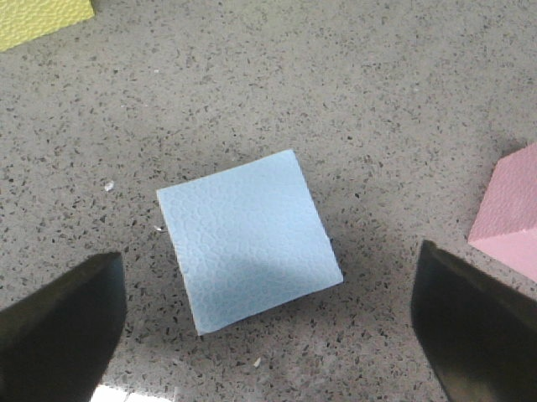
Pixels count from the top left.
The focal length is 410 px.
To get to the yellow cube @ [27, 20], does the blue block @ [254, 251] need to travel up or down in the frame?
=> up
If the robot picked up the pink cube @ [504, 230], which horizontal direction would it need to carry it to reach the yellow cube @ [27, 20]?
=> left
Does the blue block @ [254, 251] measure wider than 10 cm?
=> No
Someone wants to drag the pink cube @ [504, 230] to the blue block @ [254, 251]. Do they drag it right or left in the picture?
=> left
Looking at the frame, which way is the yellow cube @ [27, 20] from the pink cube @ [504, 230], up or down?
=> up
